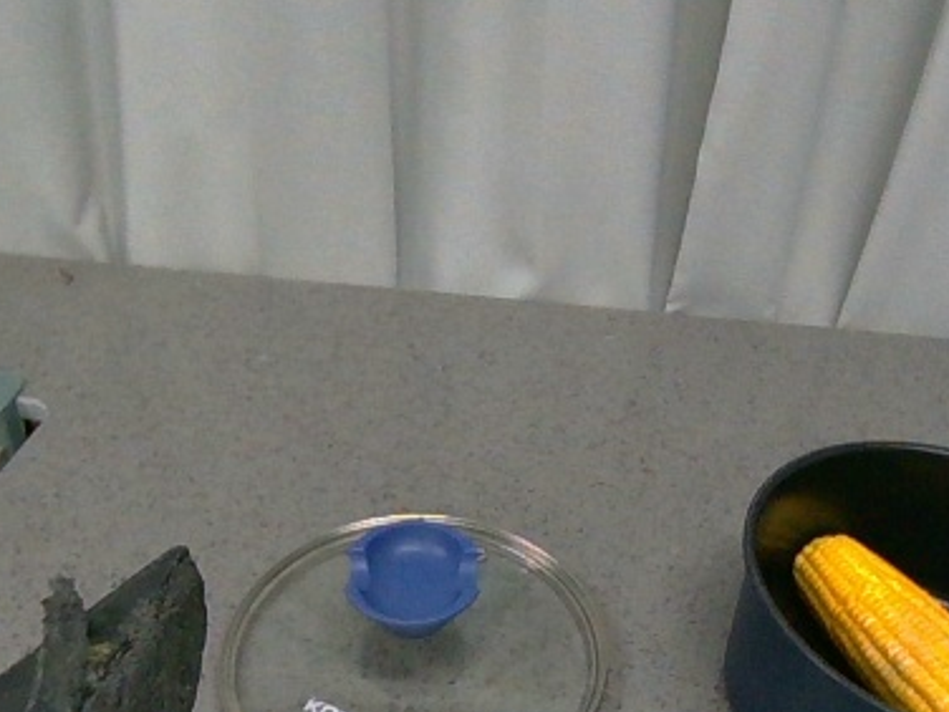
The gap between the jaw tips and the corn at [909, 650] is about 33.1 cm.
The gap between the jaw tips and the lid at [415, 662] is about 36.5 cm.
